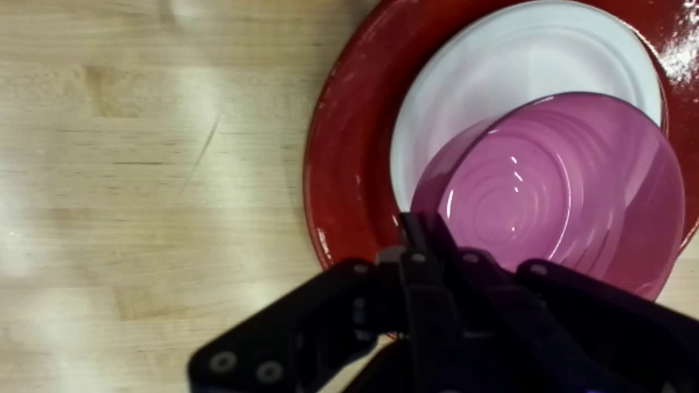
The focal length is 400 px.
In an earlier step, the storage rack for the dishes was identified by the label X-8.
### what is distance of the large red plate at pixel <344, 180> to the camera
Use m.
0.221 m.

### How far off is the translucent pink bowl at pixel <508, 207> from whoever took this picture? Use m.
0.208 m.

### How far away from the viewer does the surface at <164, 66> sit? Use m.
0.207 m.

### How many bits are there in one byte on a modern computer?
There are eight bits in one byte.

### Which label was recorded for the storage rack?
The label recorded for the storage rack was X-8.

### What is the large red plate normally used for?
It is normally used for serving or holding food.

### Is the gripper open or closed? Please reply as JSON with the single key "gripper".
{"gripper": "closed"}

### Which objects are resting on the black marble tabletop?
The tabletop is not black marble but light-coloured wood, and dishes are resting on it.

